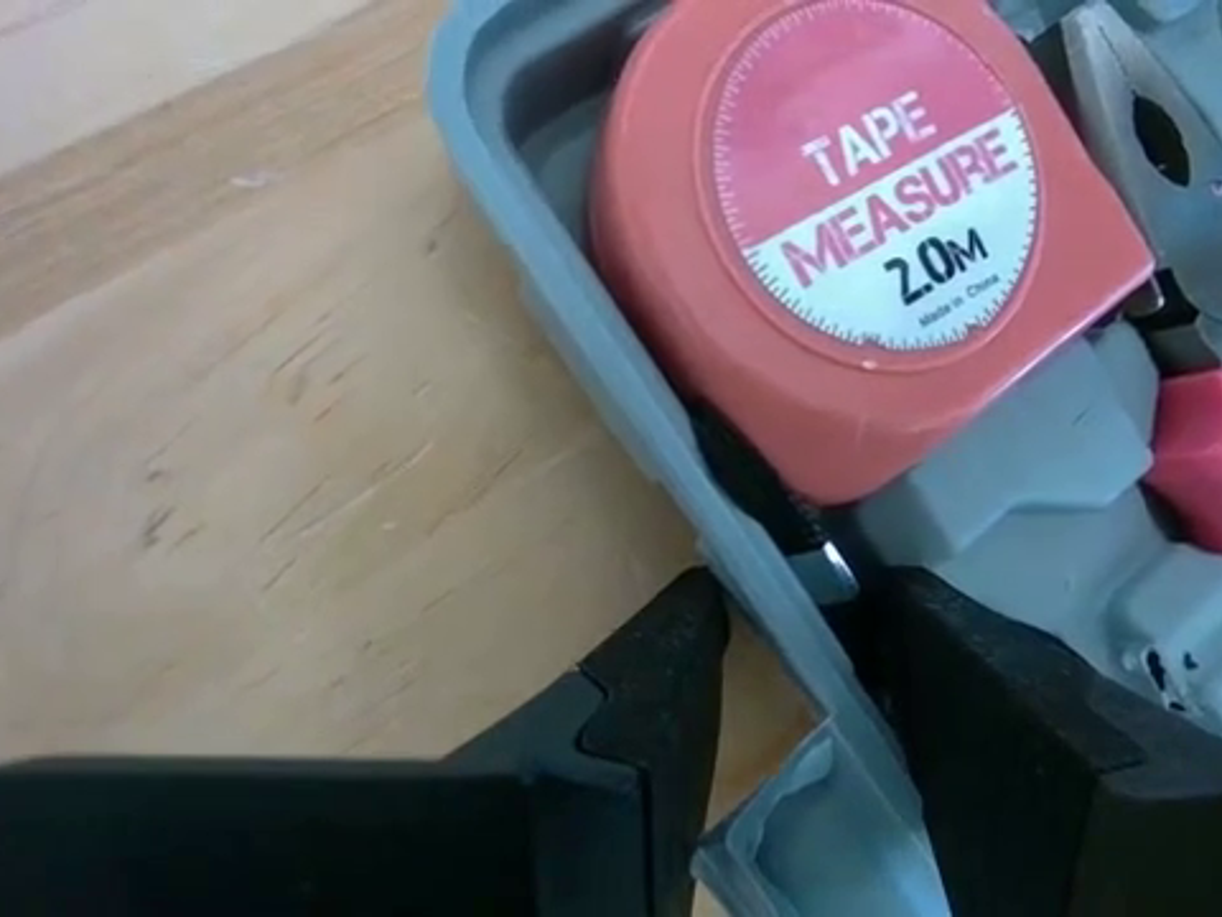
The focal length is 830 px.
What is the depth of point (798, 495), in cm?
9.1
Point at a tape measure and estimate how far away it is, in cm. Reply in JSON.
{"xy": [864, 238], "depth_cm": 8.5}
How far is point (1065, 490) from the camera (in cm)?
10.4
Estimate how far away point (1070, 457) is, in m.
0.104
